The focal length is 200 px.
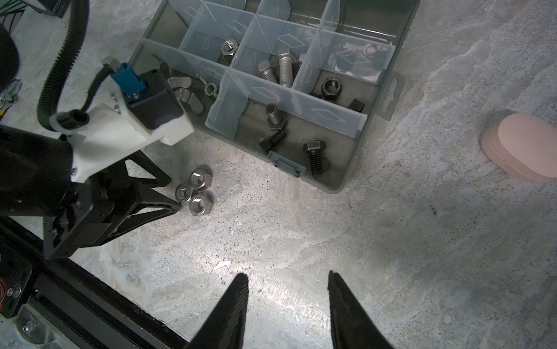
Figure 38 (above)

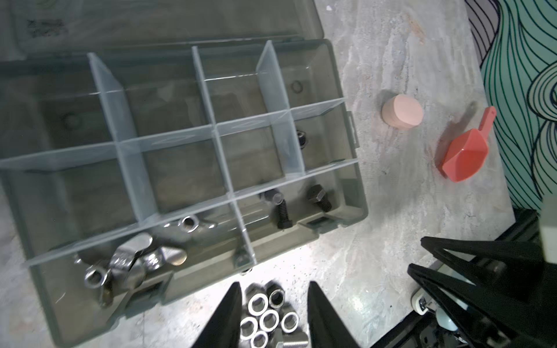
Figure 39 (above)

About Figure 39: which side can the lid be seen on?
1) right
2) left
2
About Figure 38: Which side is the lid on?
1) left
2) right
2
